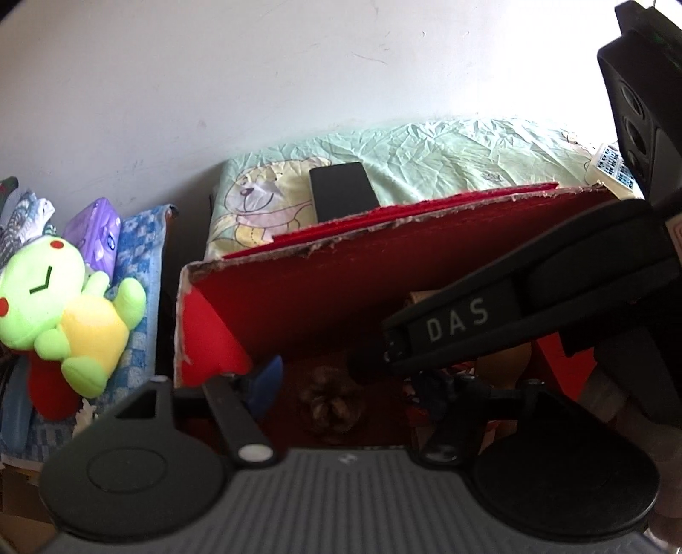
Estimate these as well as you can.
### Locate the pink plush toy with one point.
no pink plush toy visible

